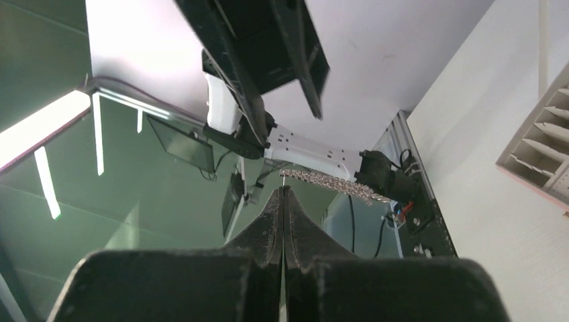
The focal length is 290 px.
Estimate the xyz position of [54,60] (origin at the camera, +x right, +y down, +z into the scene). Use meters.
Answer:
(-0.868, -0.378, 1.070)

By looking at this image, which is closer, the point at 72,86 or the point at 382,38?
the point at 382,38

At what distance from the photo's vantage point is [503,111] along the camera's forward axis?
0.473 metres

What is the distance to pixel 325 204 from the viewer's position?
3.889ft

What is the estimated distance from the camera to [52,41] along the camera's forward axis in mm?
1023

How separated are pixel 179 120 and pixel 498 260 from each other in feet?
2.866

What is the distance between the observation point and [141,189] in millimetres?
1461

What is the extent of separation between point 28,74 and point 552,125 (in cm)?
157.2

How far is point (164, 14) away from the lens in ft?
2.457

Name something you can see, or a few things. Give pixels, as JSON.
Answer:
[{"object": "short beaded strand", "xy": [331, 182]}]

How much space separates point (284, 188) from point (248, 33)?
14.3 cm

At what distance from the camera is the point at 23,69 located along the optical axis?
3.670 feet

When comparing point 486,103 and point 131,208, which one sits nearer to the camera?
point 486,103

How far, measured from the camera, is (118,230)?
1715 mm

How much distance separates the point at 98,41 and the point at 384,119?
86.8cm

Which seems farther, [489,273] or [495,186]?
[495,186]

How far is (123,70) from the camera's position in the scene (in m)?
0.877

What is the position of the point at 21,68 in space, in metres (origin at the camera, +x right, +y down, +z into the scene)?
(-1.033, -0.363, 1.116)
